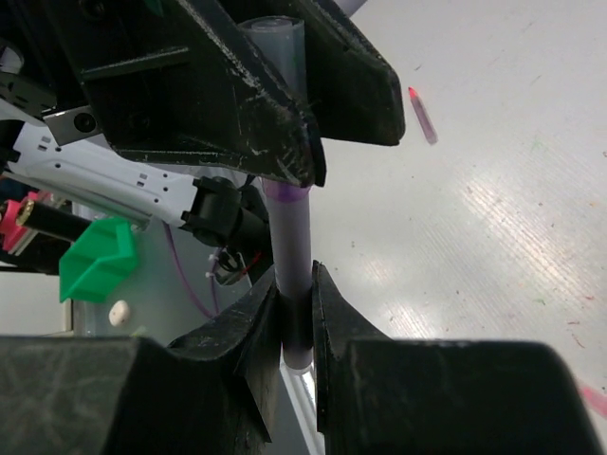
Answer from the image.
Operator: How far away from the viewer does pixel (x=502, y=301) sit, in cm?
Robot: 38.0 centimetres
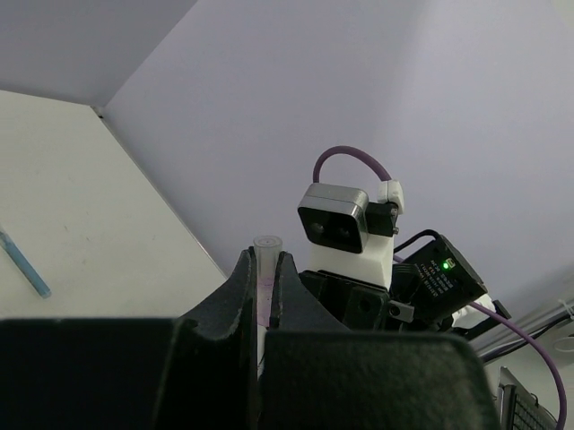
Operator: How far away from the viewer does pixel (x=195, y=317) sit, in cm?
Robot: 7.8 centimetres
